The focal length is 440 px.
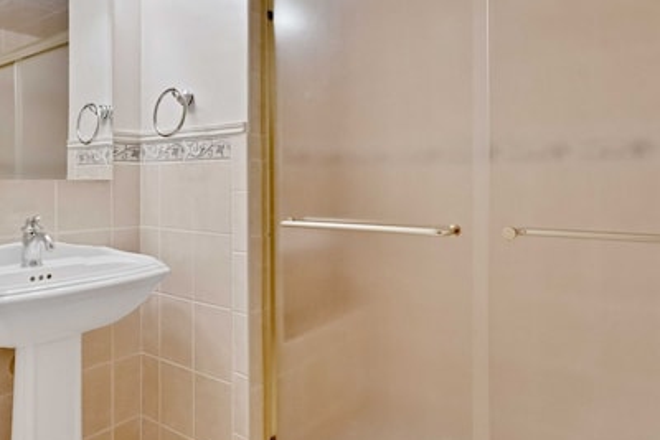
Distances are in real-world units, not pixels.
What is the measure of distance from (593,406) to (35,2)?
1968 mm

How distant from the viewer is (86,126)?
1553 millimetres

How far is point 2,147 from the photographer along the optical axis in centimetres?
136

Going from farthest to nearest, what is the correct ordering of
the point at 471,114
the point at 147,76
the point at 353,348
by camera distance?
1. the point at 147,76
2. the point at 353,348
3. the point at 471,114

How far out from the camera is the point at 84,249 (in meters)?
1.48

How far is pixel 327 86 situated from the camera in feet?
4.51

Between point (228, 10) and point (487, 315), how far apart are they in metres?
1.23

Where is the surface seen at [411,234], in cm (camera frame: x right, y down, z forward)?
(23, 4, 125)

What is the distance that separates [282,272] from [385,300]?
379 millimetres

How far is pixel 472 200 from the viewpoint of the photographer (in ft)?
3.81

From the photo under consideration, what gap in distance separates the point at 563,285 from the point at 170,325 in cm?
129

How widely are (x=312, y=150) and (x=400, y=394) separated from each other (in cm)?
78

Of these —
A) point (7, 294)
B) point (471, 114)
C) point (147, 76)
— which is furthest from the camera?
point (147, 76)

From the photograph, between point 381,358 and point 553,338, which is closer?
point 553,338

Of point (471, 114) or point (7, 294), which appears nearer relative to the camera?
point (7, 294)

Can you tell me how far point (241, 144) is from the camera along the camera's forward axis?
144 centimetres

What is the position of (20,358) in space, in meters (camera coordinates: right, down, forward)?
(-0.84, 0.37, 1.22)

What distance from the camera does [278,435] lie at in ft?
4.96

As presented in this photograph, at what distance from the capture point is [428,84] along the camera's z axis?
121cm

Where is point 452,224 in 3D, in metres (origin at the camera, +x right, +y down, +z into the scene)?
(0.33, 0.01, 1.19)

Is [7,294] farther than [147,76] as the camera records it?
No

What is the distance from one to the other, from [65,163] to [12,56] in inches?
14.1

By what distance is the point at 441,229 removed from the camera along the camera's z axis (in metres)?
1.19
